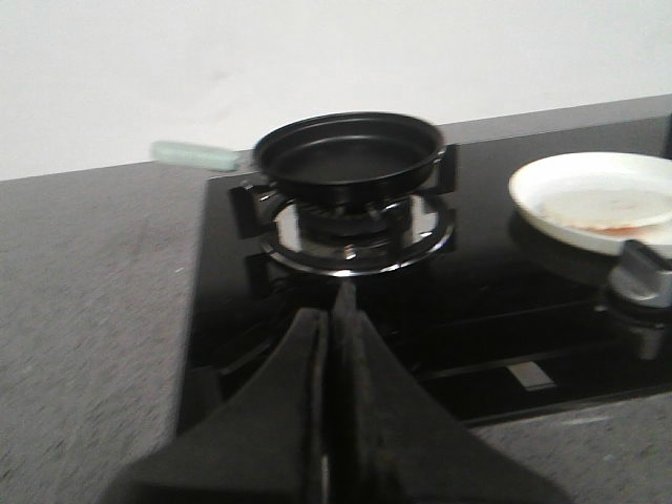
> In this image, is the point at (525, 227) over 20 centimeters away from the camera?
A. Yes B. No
A. Yes
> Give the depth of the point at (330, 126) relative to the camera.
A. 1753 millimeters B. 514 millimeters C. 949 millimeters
B. 514 millimeters
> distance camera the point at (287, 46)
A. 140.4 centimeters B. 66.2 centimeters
B. 66.2 centimeters
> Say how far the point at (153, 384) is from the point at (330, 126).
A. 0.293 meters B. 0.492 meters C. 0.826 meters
A. 0.293 meters
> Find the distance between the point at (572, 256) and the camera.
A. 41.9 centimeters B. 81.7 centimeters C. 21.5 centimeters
A. 41.9 centimeters
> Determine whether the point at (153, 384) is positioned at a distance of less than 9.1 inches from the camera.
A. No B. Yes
A. No
